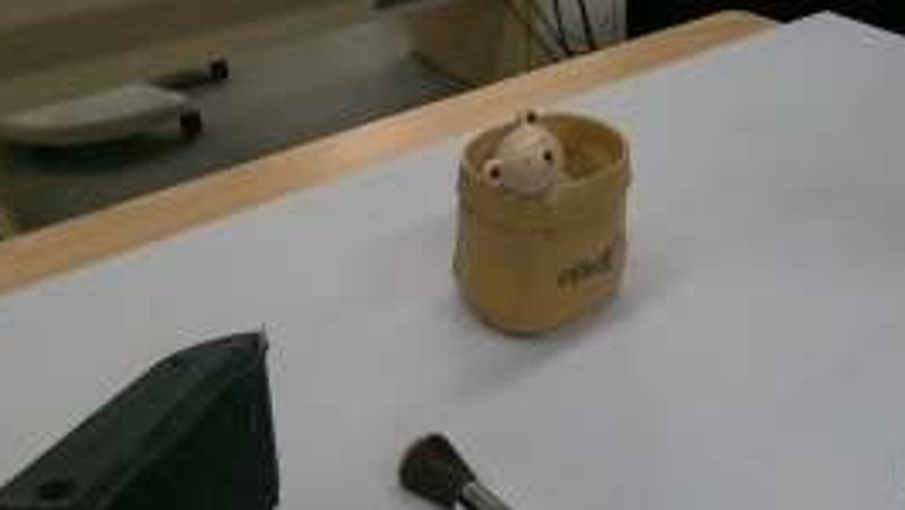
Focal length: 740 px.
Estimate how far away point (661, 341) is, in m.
0.346
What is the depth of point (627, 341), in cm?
34.7
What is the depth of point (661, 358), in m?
0.339
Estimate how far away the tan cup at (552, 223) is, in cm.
33.7
